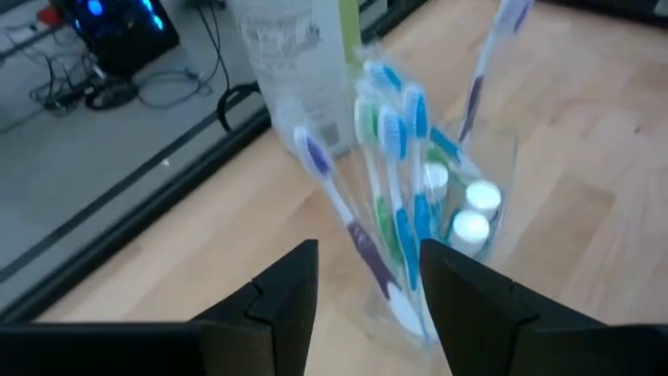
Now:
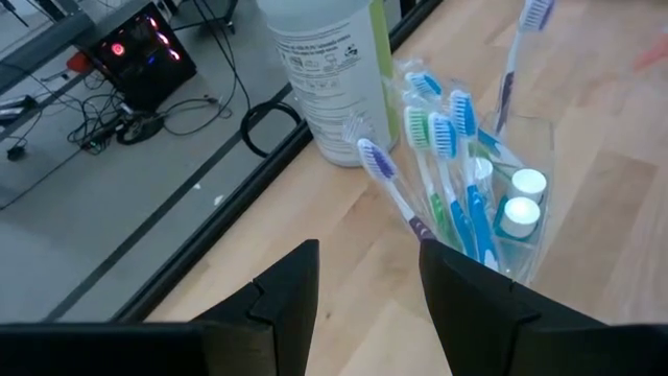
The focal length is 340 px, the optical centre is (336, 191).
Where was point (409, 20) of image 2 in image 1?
[393, 13]
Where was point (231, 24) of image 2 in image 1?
[222, 0]
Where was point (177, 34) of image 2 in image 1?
[163, 2]
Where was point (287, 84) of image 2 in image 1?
hidden
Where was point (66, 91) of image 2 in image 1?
[32, 44]
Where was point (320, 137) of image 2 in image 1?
[276, 123]
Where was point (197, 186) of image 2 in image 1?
[166, 162]
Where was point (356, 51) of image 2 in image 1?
[318, 31]
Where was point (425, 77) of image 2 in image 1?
[385, 69]
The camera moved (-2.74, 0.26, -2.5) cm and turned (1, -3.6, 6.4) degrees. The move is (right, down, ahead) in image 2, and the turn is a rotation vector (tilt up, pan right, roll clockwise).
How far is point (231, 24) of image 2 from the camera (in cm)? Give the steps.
Same point in image 1: (222, 0)
Lens distortion: small
Without the rotation = (222, 0) rotated by (-1, 3.6, -6.4) degrees = (227, 24)
Shift in x = 227 - 231 = -4 px, too small to triangulate
Estimated depth: about 249.5 cm
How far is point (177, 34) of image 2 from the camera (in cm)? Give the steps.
Same point in image 1: (163, 2)
Lens distortion: small
Without the rotation = (163, 2) rotated by (-1, 3.6, -6.4) degrees = (172, 34)
Shift in x = 172 - 177 = -5 px, too small to triangulate
Estimated depth: about 262.8 cm
